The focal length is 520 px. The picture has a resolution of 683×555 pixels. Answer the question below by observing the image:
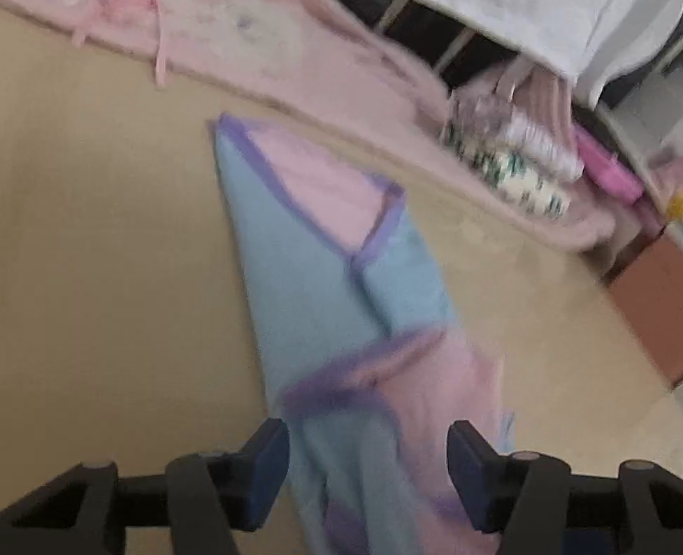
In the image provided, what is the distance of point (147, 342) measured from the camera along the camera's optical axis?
0.634 feet

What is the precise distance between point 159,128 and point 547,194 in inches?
19.16

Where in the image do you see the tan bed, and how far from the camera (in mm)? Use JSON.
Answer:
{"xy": [21, 257], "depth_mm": 182}

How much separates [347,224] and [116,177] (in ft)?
0.531

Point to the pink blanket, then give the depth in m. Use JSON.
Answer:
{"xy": [231, 12], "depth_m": 0.466}

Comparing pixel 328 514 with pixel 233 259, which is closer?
pixel 328 514

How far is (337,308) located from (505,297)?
0.212 meters

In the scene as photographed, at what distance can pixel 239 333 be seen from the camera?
0.227 meters

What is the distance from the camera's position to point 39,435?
5.55 inches

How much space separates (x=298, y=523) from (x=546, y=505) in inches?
4.79

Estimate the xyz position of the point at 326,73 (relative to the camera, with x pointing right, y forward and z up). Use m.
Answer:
(-0.018, 0.525, 0.219)

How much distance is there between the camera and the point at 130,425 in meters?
0.164

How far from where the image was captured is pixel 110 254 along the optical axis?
0.213 meters

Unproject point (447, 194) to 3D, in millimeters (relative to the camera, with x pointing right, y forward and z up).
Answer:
(112, 541, 89)

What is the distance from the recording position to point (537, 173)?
0.604 metres

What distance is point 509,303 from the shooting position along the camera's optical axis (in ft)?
1.405

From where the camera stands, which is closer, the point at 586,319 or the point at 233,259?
the point at 233,259

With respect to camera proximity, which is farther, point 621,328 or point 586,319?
point 621,328

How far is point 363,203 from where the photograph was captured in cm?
39.8
